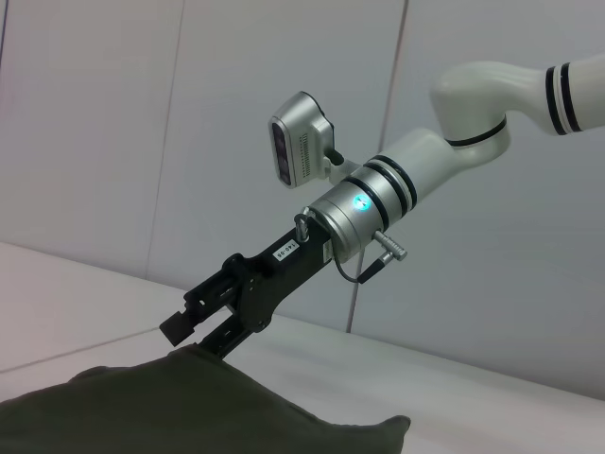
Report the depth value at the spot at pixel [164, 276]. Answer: Approximately 99.7 centimeters.
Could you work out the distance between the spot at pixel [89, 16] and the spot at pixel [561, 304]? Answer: Approximately 89.4 centimeters.
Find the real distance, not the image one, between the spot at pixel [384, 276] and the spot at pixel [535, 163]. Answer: Approximately 25.8 centimeters.
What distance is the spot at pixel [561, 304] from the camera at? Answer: Approximately 76.4 centimeters.
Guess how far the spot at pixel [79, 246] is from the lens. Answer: Approximately 105.4 centimeters.
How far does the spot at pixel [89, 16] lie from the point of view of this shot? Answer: Approximately 102.5 centimeters.
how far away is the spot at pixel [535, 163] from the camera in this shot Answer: Approximately 76.9 centimeters.
